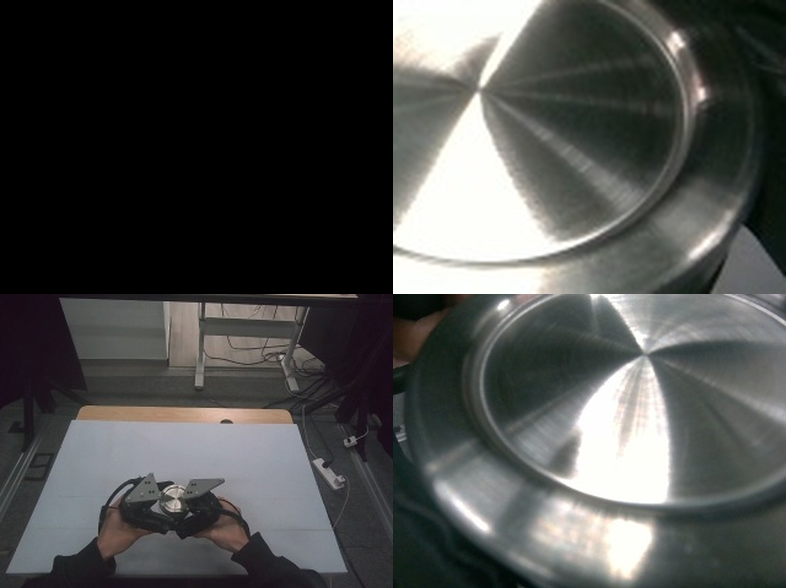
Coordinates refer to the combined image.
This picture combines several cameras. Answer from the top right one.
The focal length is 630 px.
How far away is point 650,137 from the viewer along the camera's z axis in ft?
0.289

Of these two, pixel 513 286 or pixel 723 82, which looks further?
pixel 723 82

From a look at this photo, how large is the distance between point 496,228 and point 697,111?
3.2 cm

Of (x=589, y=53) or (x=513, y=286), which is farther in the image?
(x=589, y=53)

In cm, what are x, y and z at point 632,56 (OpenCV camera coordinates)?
(0.6, -1.3, 9.6)

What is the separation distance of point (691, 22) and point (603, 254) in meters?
0.040

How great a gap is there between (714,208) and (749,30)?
3.3cm

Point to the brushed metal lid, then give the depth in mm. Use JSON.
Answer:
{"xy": [481, 158], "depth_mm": 82}

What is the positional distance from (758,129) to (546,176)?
0.094ft

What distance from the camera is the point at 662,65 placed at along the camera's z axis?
96mm

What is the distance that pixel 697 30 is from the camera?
0.321 feet

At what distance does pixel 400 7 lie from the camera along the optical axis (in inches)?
3.74

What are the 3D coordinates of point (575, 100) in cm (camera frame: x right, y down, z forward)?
(-0.2, -0.7, 9.0)

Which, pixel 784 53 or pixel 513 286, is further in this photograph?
pixel 784 53

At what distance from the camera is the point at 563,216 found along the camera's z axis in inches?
3.11

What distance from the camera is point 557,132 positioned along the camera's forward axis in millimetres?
86

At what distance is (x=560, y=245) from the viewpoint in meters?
0.077

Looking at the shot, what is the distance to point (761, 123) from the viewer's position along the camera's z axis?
91 mm
